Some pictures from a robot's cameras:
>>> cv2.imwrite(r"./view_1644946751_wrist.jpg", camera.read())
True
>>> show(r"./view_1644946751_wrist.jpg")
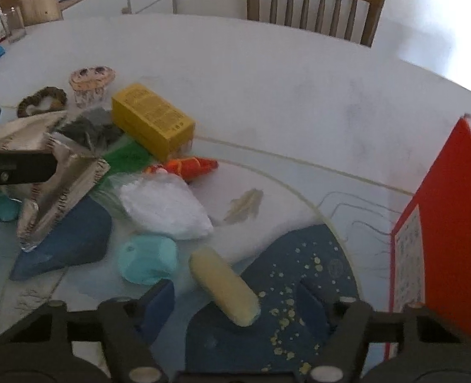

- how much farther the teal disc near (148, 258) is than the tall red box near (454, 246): 55 mm
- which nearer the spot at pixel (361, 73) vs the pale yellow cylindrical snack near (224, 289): the pale yellow cylindrical snack near (224, 289)
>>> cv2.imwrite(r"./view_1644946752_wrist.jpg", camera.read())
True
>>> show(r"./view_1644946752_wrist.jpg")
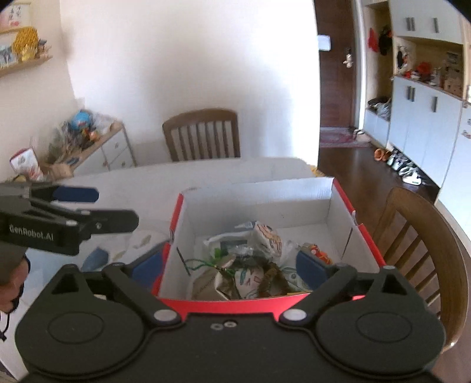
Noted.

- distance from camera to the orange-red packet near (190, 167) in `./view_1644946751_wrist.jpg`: 217 mm
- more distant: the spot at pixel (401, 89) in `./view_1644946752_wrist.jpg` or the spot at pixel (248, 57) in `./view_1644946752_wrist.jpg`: the spot at pixel (401, 89) in `./view_1644946752_wrist.jpg`
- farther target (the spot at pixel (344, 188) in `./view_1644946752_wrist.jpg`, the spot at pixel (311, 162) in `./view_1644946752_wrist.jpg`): the spot at pixel (344, 188) in `./view_1644946752_wrist.jpg`
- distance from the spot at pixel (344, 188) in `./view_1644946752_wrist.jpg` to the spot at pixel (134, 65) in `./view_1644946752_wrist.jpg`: 1847 mm
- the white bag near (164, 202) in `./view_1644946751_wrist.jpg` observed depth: 190 mm
